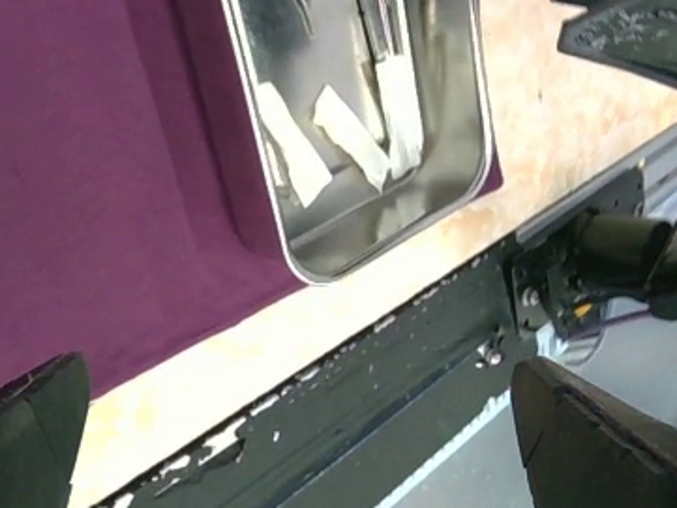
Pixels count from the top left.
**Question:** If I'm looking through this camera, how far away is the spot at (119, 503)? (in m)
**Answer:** About 0.340 m.

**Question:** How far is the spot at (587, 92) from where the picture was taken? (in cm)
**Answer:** Looks like 58.2 cm.

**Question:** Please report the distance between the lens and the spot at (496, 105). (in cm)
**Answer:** Around 49.9 cm.

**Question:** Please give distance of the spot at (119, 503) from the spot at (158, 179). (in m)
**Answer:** ~0.155 m

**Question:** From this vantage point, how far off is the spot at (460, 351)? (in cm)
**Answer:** 51.4 cm from the camera.

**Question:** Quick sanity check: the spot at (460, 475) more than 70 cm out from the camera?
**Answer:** nope

